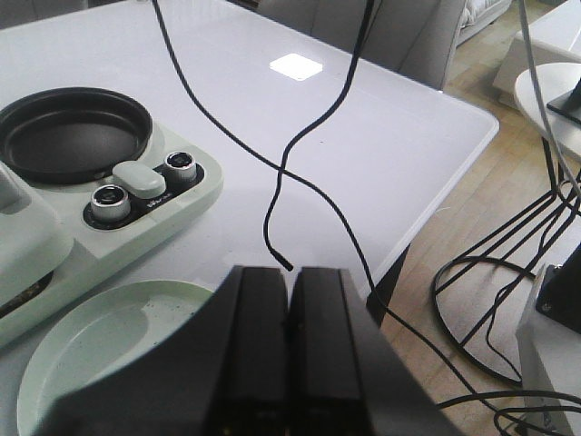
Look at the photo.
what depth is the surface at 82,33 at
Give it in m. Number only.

0.834

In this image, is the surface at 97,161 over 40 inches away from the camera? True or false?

false

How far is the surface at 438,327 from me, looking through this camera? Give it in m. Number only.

1.369

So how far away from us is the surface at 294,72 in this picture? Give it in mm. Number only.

832

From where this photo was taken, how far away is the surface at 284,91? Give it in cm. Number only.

77.5

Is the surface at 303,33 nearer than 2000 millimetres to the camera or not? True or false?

true

